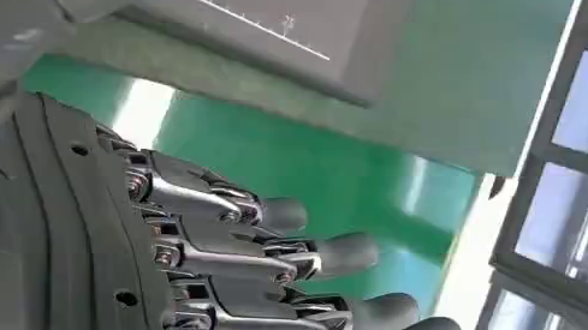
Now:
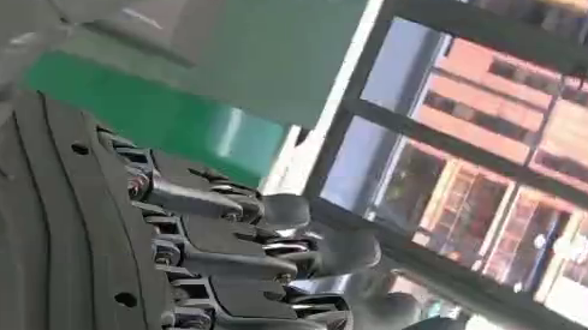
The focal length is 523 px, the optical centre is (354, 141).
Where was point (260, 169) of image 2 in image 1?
[451, 225]
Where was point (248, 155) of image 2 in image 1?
[437, 210]
